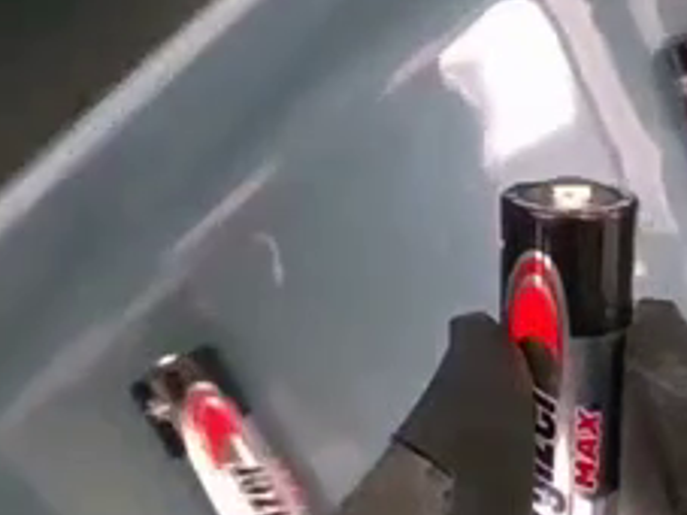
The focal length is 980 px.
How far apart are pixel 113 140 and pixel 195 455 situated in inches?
1.99

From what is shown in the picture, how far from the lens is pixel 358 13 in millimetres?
152

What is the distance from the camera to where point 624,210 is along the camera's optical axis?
0.307 feet

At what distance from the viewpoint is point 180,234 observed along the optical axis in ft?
0.525

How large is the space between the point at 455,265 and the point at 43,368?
6.8cm

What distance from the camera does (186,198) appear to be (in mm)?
159

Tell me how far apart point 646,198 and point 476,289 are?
31 millimetres

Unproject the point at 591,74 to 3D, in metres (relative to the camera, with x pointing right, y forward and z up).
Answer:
(0.040, 0.155, 0.030)

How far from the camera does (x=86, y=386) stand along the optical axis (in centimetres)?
16.4

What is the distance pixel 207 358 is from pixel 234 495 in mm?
21

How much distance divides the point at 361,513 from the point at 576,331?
36 mm

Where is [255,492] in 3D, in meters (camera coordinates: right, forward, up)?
(-0.013, 0.157, -0.036)

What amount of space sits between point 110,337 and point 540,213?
9.1 centimetres

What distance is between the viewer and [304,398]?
0.533 ft

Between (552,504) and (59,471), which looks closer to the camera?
(552,504)

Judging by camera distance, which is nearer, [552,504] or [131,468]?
[552,504]

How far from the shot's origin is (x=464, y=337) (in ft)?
0.322

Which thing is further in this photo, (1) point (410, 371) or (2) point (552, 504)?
(1) point (410, 371)

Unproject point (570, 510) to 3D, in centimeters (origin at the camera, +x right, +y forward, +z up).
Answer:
(1.9, 8.0, -2.0)

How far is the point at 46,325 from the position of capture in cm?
16.2

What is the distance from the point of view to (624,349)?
0.302 feet
